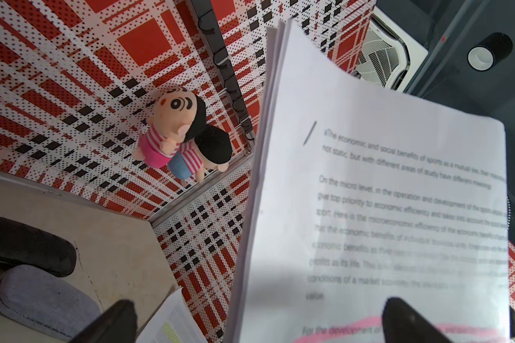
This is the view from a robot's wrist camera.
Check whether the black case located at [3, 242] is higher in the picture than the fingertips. yes
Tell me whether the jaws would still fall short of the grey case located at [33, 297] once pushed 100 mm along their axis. yes
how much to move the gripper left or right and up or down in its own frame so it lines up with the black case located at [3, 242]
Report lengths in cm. left 35.1 cm, down 15.9 cm
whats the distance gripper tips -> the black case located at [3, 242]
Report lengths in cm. around 43.8 cm
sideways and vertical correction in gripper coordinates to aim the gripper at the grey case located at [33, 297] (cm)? left 30.1 cm, down 21.4 cm
